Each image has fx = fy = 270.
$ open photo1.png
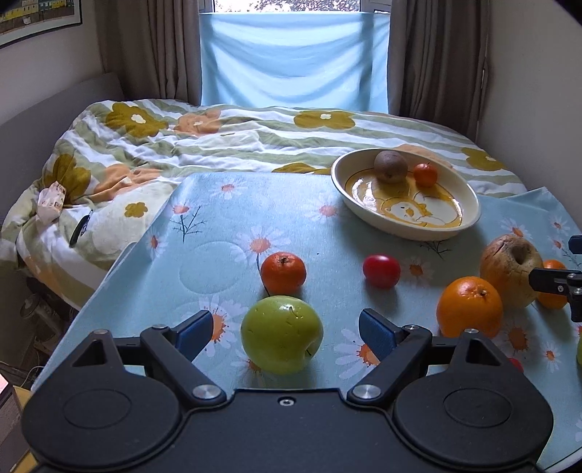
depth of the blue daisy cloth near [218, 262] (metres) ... 0.265
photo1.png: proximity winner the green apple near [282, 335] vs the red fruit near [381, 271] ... green apple
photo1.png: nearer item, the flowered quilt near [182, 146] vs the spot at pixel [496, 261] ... spot at pixel [496, 261]
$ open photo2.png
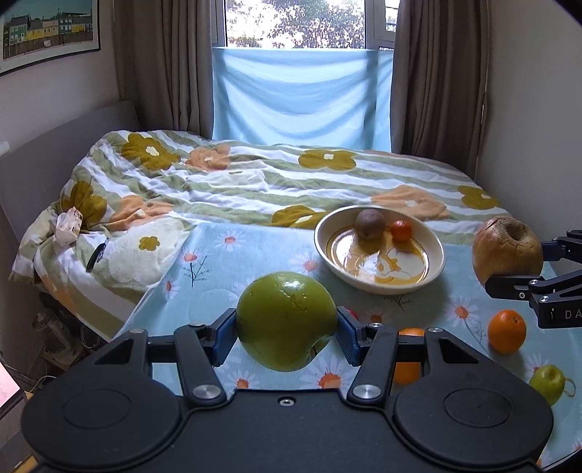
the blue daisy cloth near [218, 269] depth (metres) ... 0.389
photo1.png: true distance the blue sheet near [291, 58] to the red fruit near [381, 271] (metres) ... 1.535
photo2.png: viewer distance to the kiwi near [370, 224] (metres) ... 0.407
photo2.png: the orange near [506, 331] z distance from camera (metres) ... 0.233
